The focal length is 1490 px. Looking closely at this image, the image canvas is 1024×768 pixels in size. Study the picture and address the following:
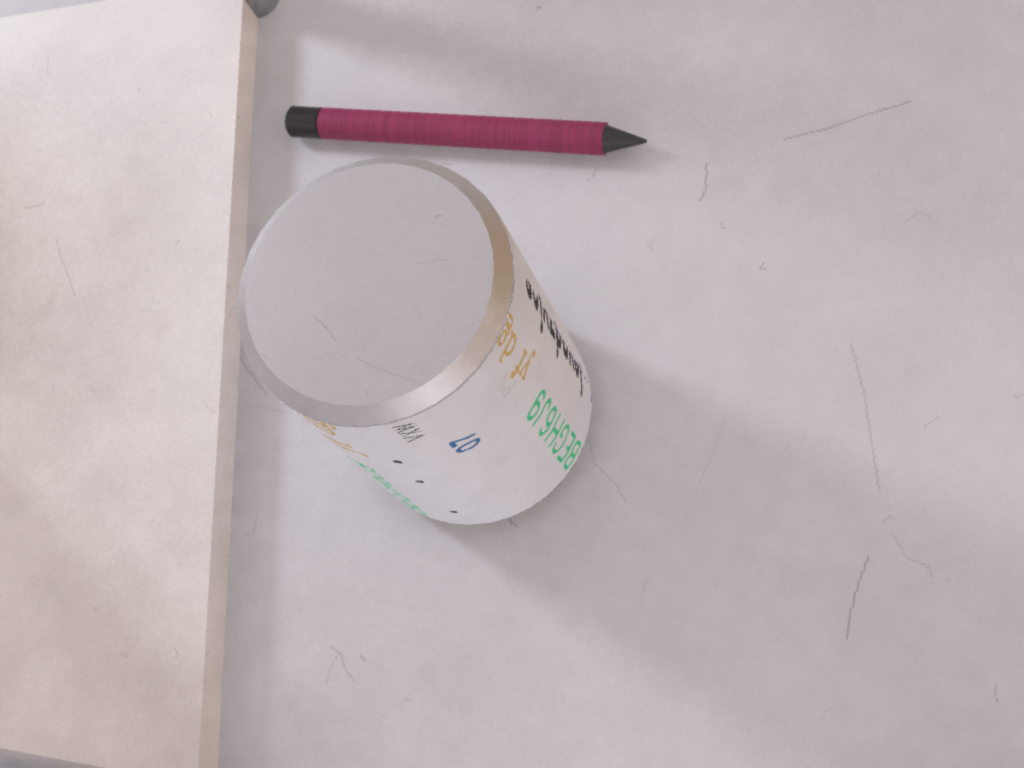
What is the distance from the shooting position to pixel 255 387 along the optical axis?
50.0 cm

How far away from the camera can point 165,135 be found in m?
0.526

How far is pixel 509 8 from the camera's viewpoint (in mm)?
525

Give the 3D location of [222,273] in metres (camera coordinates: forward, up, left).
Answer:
(0.501, 0.037, 0.097)

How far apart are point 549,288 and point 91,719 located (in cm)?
19.7

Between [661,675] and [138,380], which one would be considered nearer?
[661,675]

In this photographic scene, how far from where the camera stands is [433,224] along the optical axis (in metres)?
0.377

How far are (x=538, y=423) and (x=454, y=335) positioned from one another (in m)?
0.060

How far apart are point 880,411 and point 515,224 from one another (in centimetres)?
13.5

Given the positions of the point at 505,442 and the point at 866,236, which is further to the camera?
the point at 866,236

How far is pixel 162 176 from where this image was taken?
0.520 m

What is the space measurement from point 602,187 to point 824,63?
3.25 inches

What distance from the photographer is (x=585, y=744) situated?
0.435m

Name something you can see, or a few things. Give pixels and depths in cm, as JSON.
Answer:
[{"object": "pen", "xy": [458, 130], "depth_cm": 50.1}]

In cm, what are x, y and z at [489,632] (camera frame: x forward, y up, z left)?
(45.3, -7.5, 0.7)

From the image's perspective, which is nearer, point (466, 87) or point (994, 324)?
point (994, 324)

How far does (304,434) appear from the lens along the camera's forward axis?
490mm

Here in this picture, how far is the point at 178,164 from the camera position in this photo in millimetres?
521
